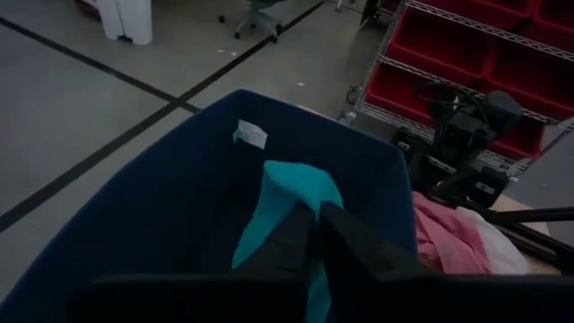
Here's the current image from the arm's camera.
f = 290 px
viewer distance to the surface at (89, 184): 1.42 m
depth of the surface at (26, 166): 1.41 m
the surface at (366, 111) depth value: 1.96 m
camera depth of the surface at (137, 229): 0.31 m
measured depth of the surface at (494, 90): 1.66 m
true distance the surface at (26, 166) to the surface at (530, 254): 2.00 m
